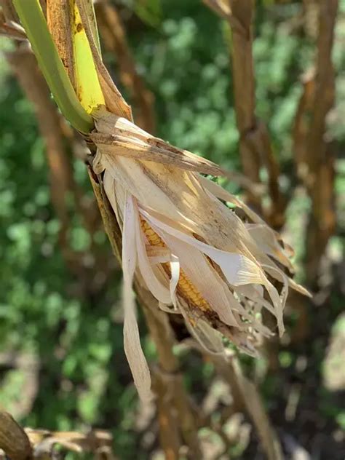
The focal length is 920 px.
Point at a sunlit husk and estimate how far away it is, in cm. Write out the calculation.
Pixel: (189, 242)
Edge pixels: (102, 109), (255, 351)
Apparent span = √((255 − 102)² + (351 − 109)²) = 286 px
Physical span ≈ 20.0 cm
Depth = focal length × physical span ÷ apparent span = 920 × 20.0 ÷ 286 = 64.3 cm
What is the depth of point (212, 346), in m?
0.755
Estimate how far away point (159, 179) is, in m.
0.633
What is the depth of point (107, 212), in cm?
64.5
